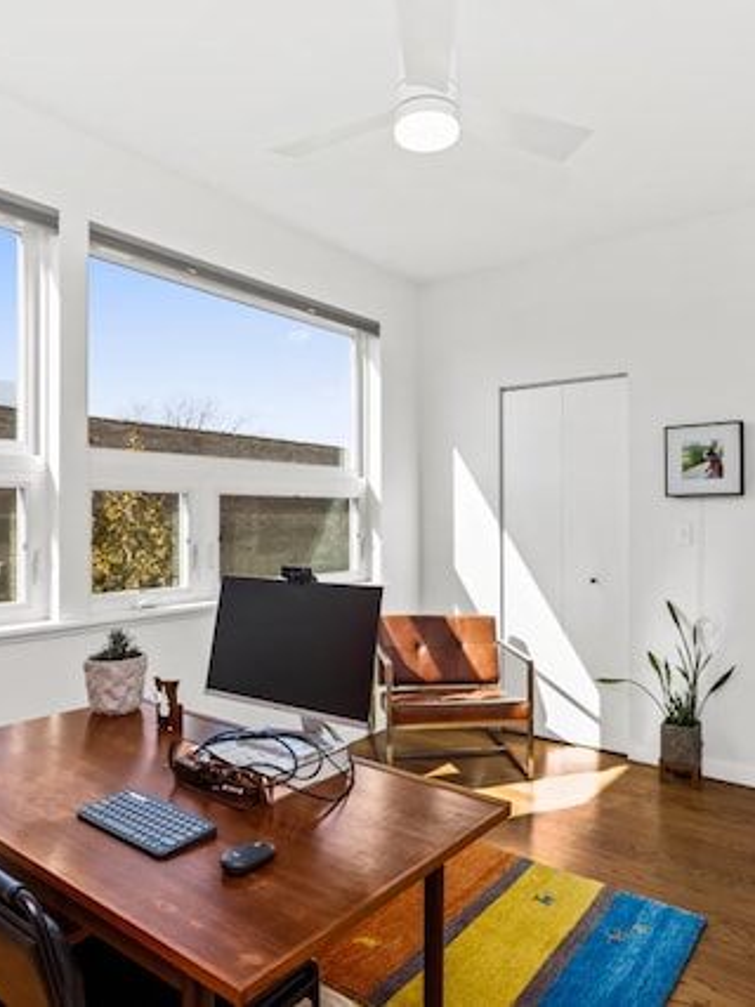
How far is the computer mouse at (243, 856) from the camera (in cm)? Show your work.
Opposite edges: (220, 866), (276, 850)
Physical size ≈ 10.0 cm
Apparent size = √((276 − 220)² + (866 − 850)²) = 58 px
Focal length ≈ 730 px
Depth = focal length × physical size / apparent size = 730 × 10.0 / 58 = 125.9 cm
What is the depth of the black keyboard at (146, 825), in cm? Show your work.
Opposite edges: (77, 811), (216, 832)
Physical size ≈ 26.8 cm
Apparent size = √((216 − 77)² + (832 − 811)²) = 141 px
Depth = focal length × physical size / apparent size = 730 × 26.8 / 141 = 138.8 cm
